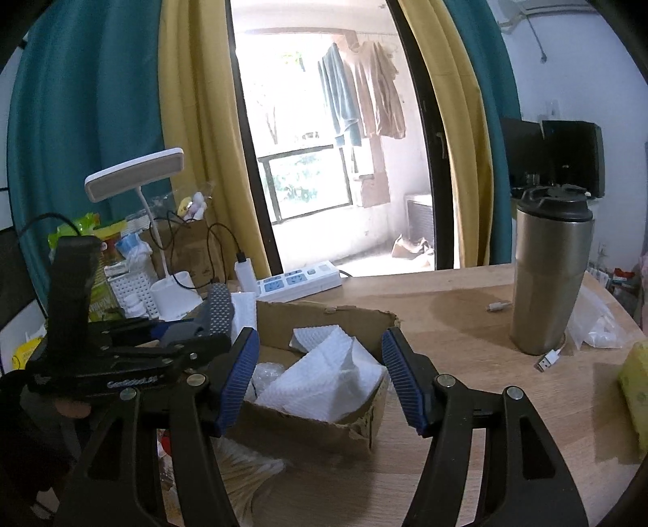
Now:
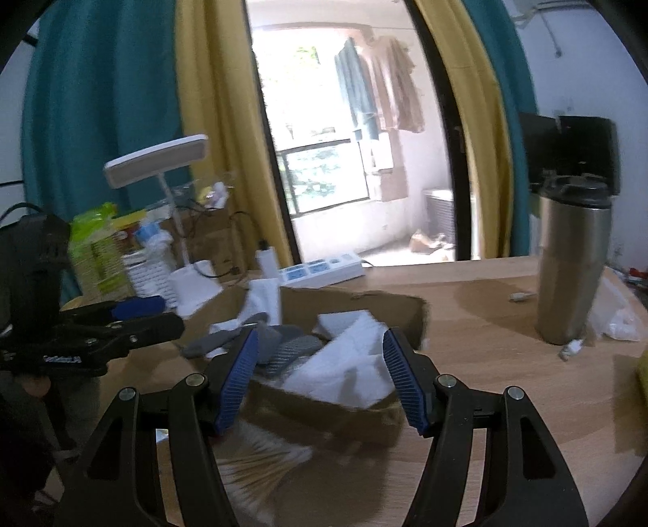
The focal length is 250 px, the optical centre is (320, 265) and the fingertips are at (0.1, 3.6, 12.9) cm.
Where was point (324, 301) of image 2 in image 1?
[299, 315]
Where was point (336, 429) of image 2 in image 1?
[307, 442]
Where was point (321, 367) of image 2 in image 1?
[295, 382]
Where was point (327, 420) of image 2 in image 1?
[298, 434]
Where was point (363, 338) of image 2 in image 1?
[335, 353]
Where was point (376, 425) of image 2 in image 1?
[345, 439]
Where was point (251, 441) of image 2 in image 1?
[227, 454]
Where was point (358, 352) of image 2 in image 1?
[330, 367]
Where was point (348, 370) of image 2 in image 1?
[321, 384]
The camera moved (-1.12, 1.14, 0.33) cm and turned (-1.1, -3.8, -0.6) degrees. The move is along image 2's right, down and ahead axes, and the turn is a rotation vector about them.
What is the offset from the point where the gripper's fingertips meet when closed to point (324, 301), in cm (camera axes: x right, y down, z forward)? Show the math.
In image 1: (299, 315)
Lens distortion: small
With the camera's turn undone = (299, 315) rotated by (1.1, 3.8, 0.6) degrees = (315, 310)
Disparity in x = 315 - 324 = -9 px, too small to triangulate
Depth ~ 27.5 cm
Right of the camera = (x - centre x) * depth / focal length = (324 - 320) * 27.5 / 250 = 0.4 cm
Down from the camera = (y - centre y) * depth / focal length = (301 - 265) * 27.5 / 250 = 4.0 cm
Offset = (right, down, depth) - fingertips = (0.4, 4.0, 27.5) - (0.1, 3.6, 12.9) = (0.3, 0.4, 14.6) cm
Would closing now pinch that exact spot? no
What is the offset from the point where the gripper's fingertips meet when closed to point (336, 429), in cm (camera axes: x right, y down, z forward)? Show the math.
In image 1: (307, 442)
Lens distortion: too large to triangulate
Depth ~ 16.4 cm
Right of the camera ~ 1.3 cm
Down from the camera ~ 12.8 cm
Offset = (right, down, depth) - fingertips = (1.3, 12.8, 16.4) - (0.1, 3.6, 12.9) = (1.2, 9.2, 3.5) cm
Would closing now pinch that exact spot? no
